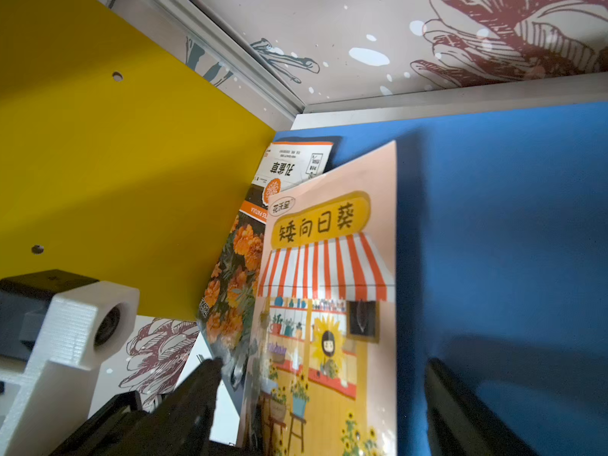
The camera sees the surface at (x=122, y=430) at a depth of 15 cm.
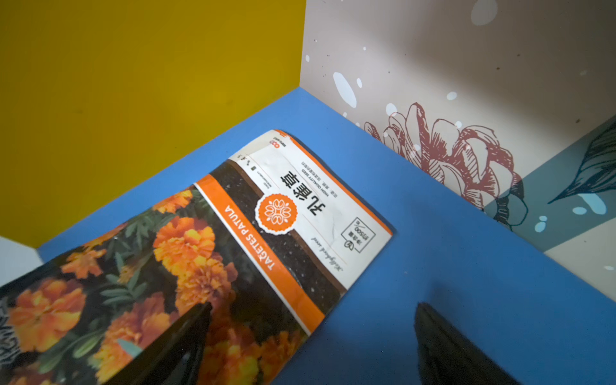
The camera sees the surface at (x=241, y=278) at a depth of 11 cm.
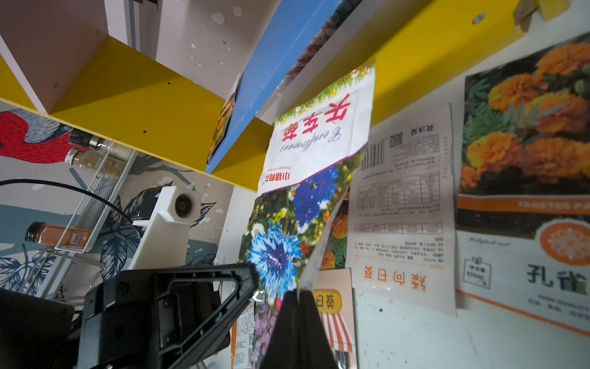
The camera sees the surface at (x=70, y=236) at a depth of 49 cm.
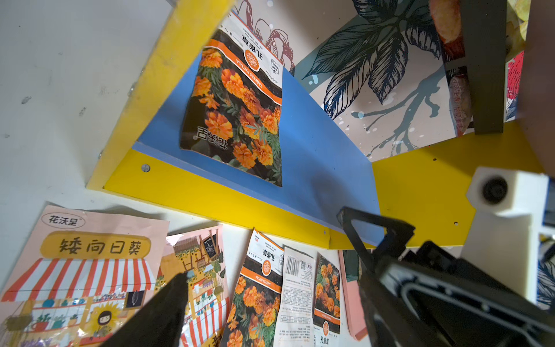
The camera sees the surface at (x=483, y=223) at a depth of 15 cm.
